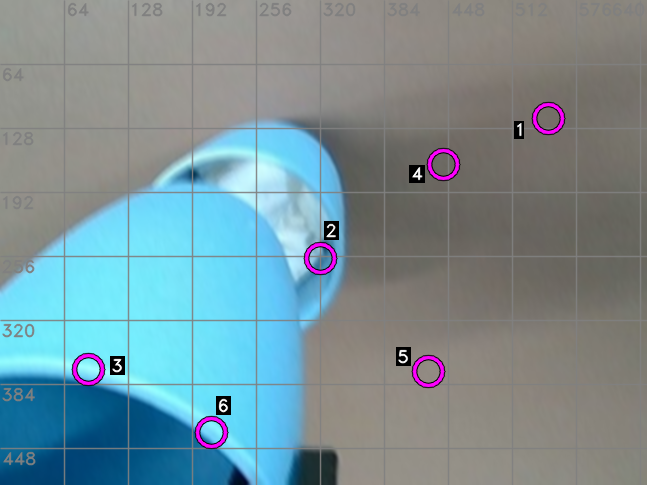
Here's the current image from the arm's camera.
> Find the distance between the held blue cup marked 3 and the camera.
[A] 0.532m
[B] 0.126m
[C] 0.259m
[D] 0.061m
[B]
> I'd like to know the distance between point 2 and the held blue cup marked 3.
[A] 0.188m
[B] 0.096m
[A]
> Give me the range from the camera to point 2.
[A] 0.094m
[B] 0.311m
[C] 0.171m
[B]
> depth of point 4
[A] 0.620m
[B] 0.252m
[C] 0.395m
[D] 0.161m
[C]
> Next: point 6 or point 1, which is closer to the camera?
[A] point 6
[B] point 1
[A]
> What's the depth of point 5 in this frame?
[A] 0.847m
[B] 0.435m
[B]
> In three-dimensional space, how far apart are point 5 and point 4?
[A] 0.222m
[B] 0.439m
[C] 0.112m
[C]
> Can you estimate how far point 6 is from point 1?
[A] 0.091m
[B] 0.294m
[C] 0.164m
[B]
